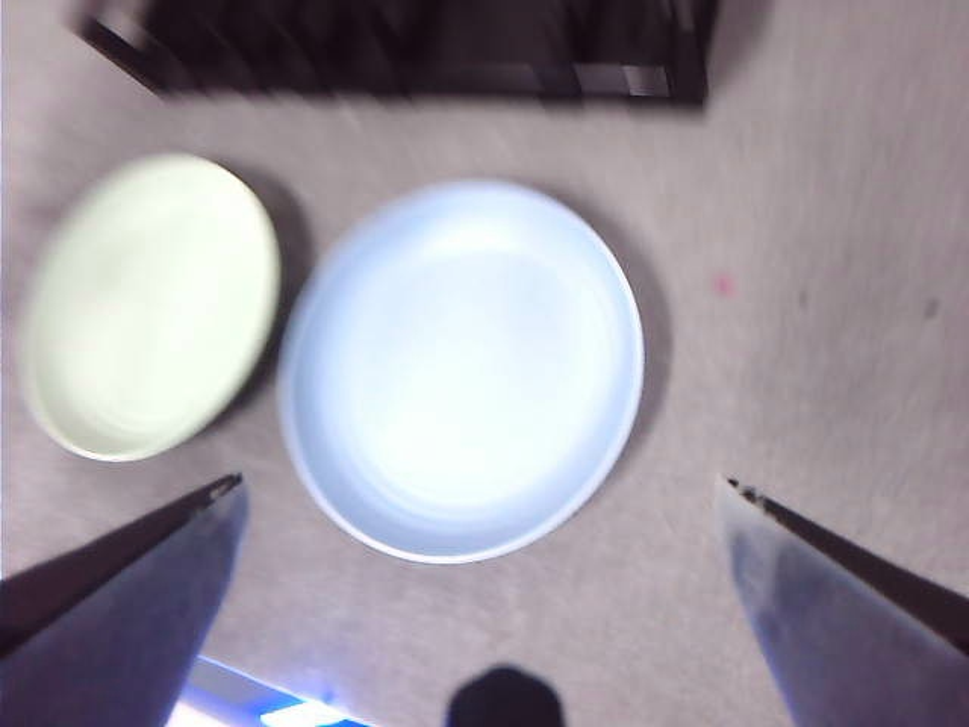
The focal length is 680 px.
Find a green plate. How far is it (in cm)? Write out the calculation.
Position in the image: (149, 314)
Edges: (91, 456), (209, 163)
Size in pixels = √((209 − 91)² + (456 − 163)²) = 316 px
True size ≈ 19.7 cm
Distance from the camera = focal length × true size ÷ size in pixels = 680 × 19.7 ÷ 316 = 42.4 cm
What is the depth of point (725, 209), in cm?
34.7
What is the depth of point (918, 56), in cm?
33.3
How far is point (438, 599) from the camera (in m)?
0.35
